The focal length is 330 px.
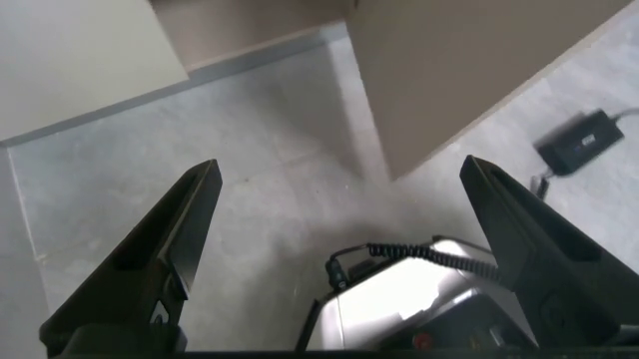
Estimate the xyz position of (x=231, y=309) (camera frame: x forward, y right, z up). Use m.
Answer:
(0.699, -0.184, -0.276)

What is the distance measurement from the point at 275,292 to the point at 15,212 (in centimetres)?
56.5

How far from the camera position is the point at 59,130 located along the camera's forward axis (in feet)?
2.403

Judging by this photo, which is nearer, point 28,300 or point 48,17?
point 48,17

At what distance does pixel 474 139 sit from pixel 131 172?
840 mm

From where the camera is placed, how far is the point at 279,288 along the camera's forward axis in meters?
0.717

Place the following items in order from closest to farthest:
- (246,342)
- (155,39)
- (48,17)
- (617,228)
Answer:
(48,17), (155,39), (246,342), (617,228)

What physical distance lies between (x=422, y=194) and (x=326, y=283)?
1.027ft

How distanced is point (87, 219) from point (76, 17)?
435 millimetres

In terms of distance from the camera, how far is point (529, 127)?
2.783 feet

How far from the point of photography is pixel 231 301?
702 millimetres

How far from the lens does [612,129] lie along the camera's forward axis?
783mm

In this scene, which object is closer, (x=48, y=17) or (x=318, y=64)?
(x=48, y=17)

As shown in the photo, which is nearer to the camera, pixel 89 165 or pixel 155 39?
pixel 155 39

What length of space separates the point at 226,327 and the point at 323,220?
31.3 cm

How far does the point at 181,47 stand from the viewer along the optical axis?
24.70 inches

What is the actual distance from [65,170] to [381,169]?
72.6 centimetres

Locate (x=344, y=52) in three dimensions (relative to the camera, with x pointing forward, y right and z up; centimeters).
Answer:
(86.0, 7.5, 34.4)

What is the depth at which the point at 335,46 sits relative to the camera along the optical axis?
86.1 centimetres

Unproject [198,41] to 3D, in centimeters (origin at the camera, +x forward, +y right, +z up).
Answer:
(63.1, -23.0, 27.4)

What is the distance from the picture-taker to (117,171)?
73.6 centimetres

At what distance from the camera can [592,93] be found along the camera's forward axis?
887 millimetres

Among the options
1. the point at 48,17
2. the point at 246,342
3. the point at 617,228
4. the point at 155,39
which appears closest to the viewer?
the point at 48,17
